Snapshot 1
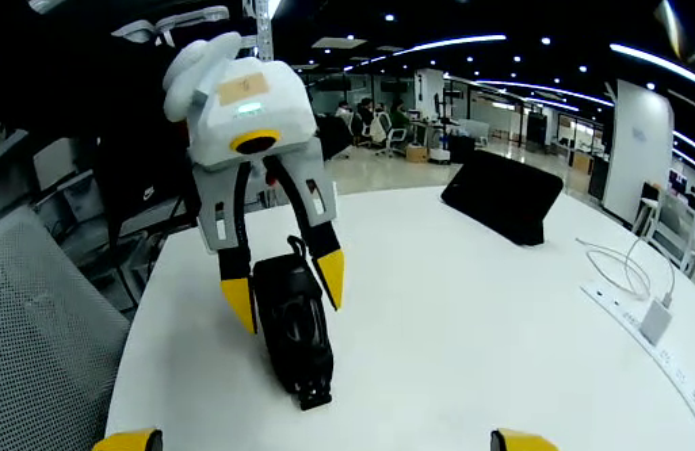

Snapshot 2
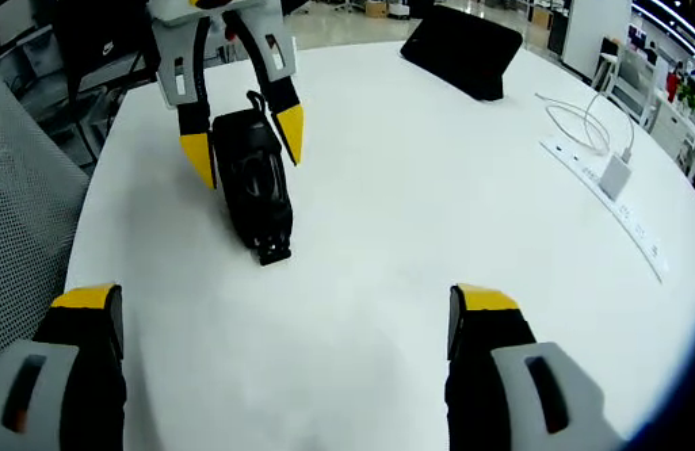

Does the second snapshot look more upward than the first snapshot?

No

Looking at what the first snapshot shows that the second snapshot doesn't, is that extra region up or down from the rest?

Up

